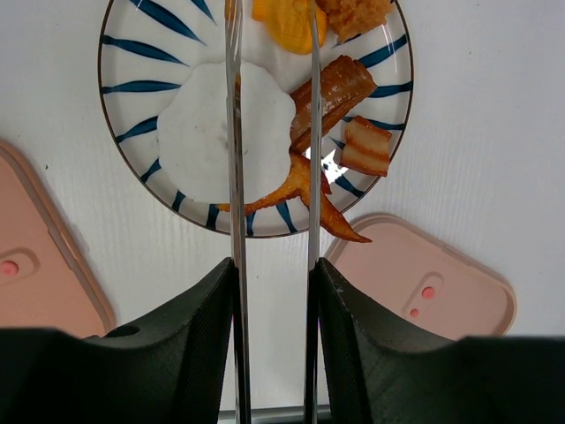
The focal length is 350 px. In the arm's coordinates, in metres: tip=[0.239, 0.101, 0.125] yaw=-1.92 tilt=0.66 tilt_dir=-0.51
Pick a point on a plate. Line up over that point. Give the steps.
Plate: pixel (154, 40)
Where the gripper would land: (257, 211)
Gap right in the picture ≈ -0.064 m
Gap up in the picture ≈ 0.112 m
Picture right, in the arm's axes = (cos(yaw), sin(yaw)) = (cos(-1.92), sin(-1.92)) = (-0.342, -0.940)
Picture up, in the arm's axes = (-sin(yaw), cos(yaw)) = (0.940, -0.342)
Move = gap right × picture right + gap up × picture up = -0.064 × (-0.342, -0.940) + 0.112 × (0.940, -0.342) = (0.127, 0.022) m
Target = tip + move = (0.239, 0.101) + (0.127, 0.022) = (0.366, 0.123) m
Distance to move = √(0.127² + 0.022²) = 0.129 m
Lined up already (within 0.02 m)? 0.129 ≥ 0.02, so no
